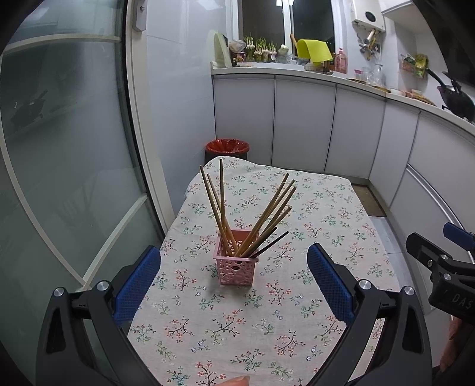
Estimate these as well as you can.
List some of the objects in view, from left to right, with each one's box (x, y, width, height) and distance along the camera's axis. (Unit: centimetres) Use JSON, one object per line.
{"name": "wooden chopstick", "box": [200, 165, 32, 91], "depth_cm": 34.0}
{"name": "red-lined trash bin", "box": [205, 139, 45, 25], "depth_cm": 110.8}
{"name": "pink plastic basket", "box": [213, 229, 46, 57], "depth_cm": 31.6}
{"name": "wooden chopstick", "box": [241, 206, 51, 50], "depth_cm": 28.9}
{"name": "pink soap bottle", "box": [335, 48, 12, 26], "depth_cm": 111.5}
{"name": "brown floor mat", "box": [352, 184, 34, 33], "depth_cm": 102.5}
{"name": "glass jar", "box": [354, 69, 8, 12], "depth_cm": 108.3}
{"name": "glass jar", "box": [361, 67, 11, 17], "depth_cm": 99.2}

